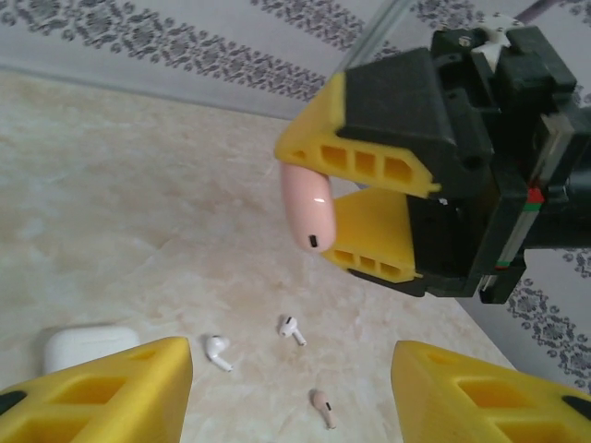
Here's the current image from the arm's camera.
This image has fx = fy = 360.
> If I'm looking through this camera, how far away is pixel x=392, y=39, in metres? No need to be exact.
0.75
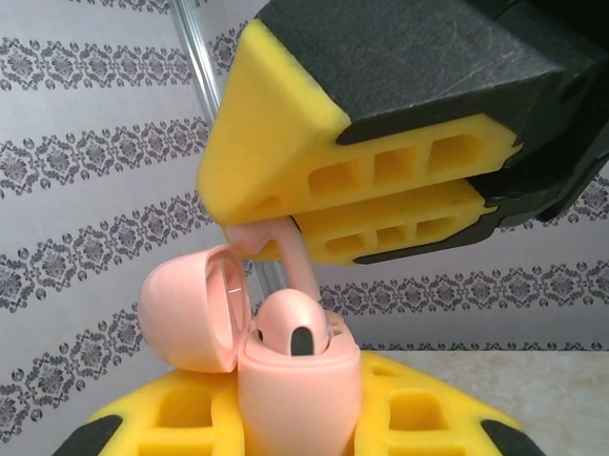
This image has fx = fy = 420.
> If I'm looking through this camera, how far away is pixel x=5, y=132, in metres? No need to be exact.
0.52
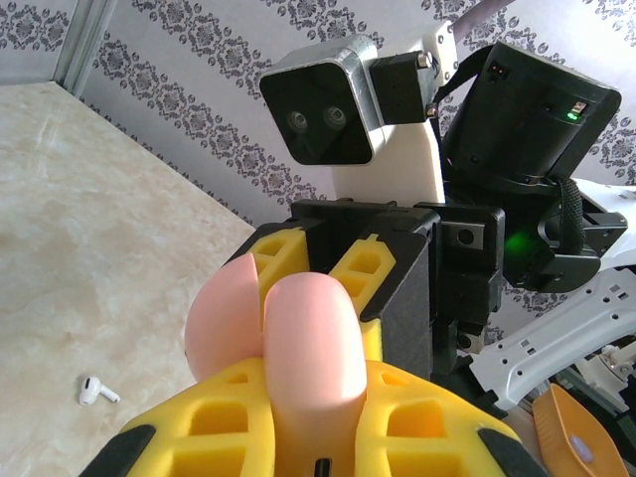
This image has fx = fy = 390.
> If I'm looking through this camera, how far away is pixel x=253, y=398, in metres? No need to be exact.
0.07
